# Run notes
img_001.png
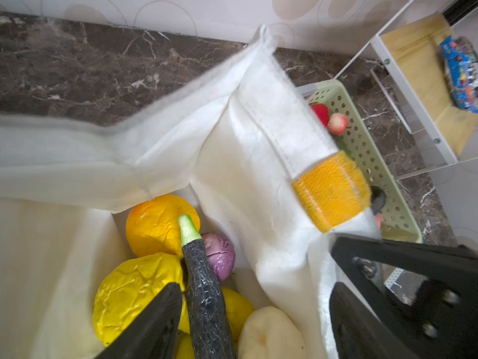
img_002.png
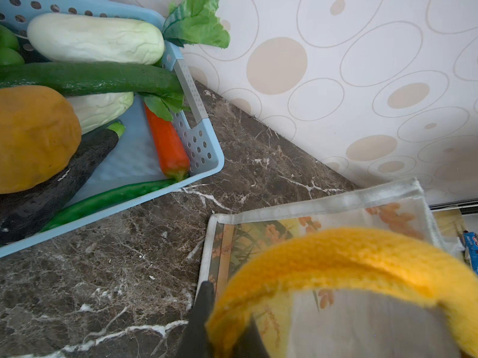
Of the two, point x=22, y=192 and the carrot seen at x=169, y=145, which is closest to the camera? Point x=22, y=192
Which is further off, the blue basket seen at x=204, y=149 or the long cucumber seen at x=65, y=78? The blue basket
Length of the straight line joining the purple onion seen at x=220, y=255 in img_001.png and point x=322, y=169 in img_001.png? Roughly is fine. 16 cm
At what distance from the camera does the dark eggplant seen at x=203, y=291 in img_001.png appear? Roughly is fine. 19 cm
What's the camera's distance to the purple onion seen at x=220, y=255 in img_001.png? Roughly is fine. 22 cm
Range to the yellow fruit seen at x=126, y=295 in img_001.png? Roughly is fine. 16 cm
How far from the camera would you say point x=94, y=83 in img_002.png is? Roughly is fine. 19 cm
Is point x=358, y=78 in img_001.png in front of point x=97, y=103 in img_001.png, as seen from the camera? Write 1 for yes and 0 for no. 0
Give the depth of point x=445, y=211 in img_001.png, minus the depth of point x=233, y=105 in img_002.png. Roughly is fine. 12 cm
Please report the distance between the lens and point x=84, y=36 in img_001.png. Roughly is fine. 30 cm
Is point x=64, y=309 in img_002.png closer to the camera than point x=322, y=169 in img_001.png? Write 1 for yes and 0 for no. 0
